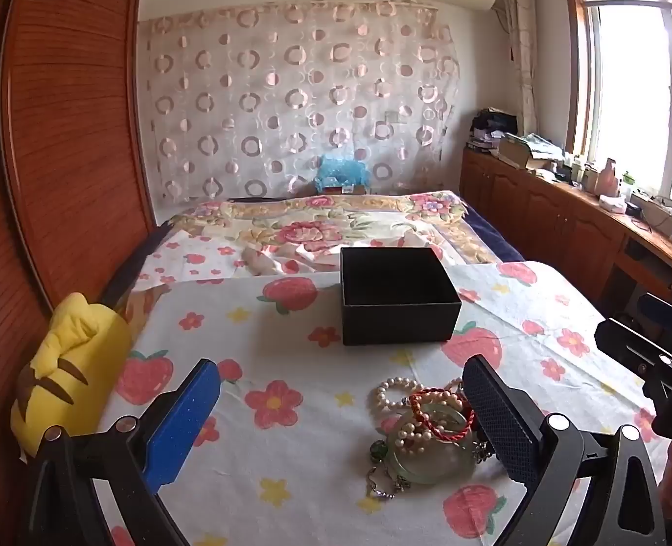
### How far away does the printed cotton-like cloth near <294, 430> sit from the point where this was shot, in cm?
Estimated at 23.7 cm.

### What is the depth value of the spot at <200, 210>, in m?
Depth: 1.329 m.

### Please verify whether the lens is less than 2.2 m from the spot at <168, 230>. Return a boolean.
true

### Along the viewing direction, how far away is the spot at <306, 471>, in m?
0.204 m or so.

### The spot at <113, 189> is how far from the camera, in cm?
That's 85.5 cm.

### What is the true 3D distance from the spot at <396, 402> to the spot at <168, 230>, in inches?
46.9 in

